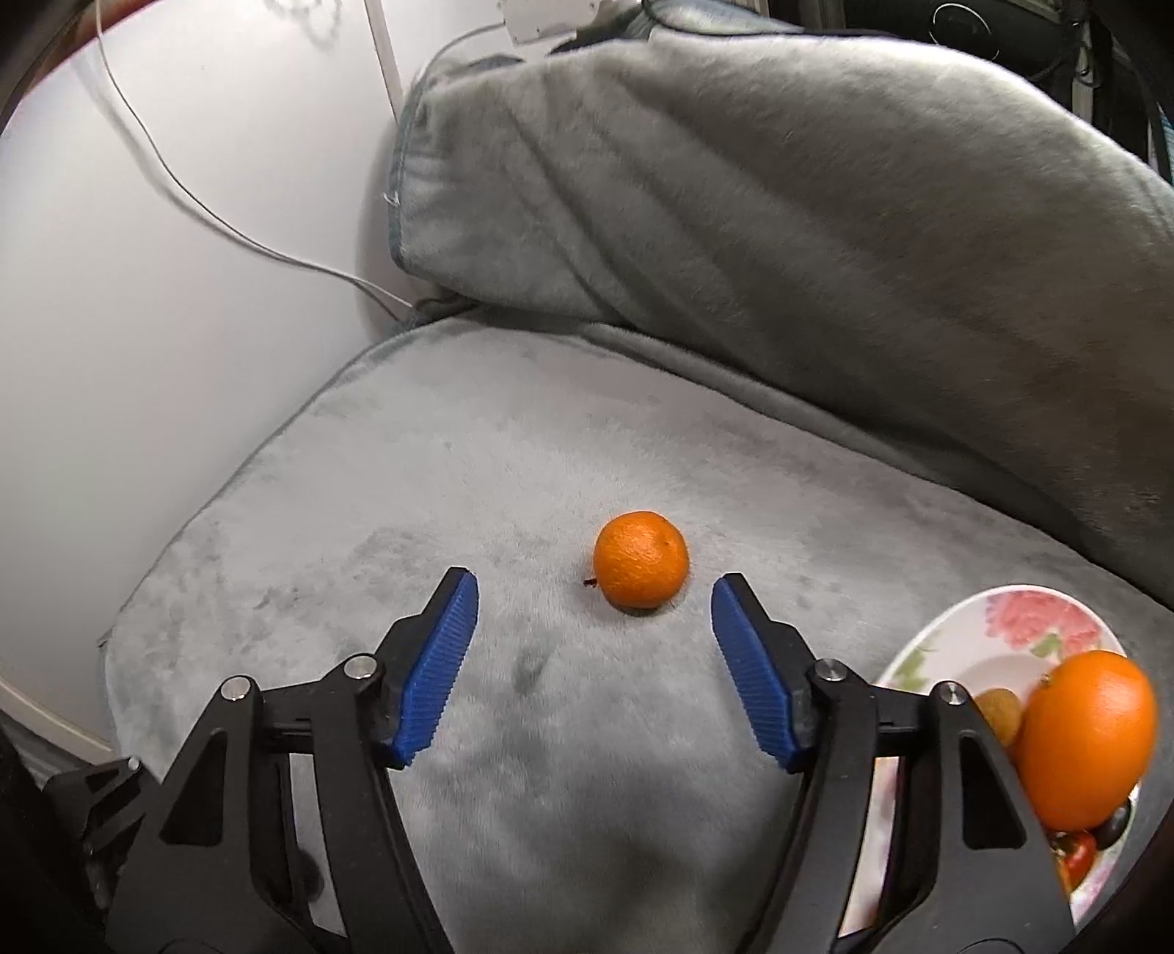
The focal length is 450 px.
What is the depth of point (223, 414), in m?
0.26
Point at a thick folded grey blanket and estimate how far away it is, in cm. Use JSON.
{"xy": [770, 221], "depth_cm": 16.1}
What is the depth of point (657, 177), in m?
0.18
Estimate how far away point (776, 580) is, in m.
0.17
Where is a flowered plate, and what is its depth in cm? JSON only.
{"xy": [955, 623], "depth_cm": 11.3}
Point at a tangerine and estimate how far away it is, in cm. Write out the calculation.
Location: (639, 559)
Edge pixels: (613, 607), (665, 518)
Size in pixels = sqrt((665 - 613)^2 + (607 - 518)^2) = 103 px
Physical size: about 3.9 cm
Depth = focal length * physical size / size in pixels = 450 * 3.9 / 103 = 17.0 cm
